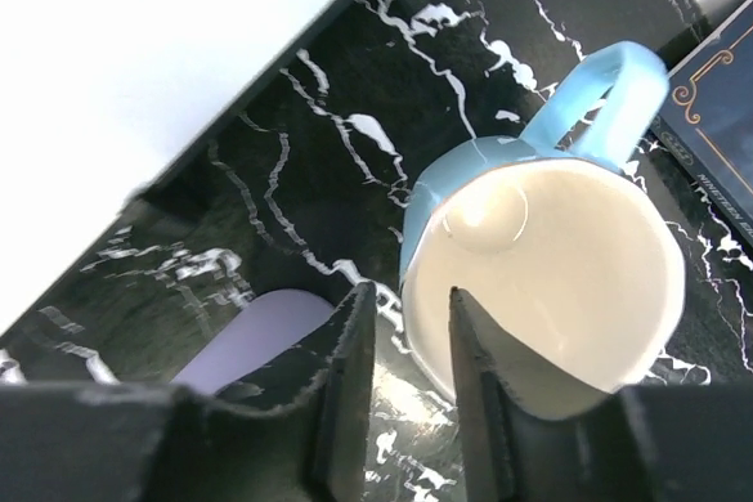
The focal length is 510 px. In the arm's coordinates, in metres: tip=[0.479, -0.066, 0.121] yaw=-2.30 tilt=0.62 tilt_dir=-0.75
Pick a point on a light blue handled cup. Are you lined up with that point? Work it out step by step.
Light blue handled cup: at (524, 223)
Going straight down, the gripper lands at: (410, 220)
Gap right in the image: about 0.051 m
Gap up in the image: about 0.003 m
Image right, in the arm's axes = (cos(yaw), sin(yaw)) = (cos(-2.30), sin(-2.30)) = (-0.666, -0.746)
Image up, in the arm's axes = (-sin(yaw), cos(yaw)) = (0.746, -0.666)
Move = gap right * image right + gap up * image up = 0.051 * (-0.666, -0.746) + 0.003 * (0.746, -0.666) = (-0.032, -0.040) m
New position = tip + move = (0.479, -0.066) + (-0.032, -0.040) = (0.447, -0.106) m
Length of the move = sqrt((-0.032)^2 + (-0.040)^2) = 0.051 m
Lined up (within 0.02 m)? 0.051 >= 0.02, so no
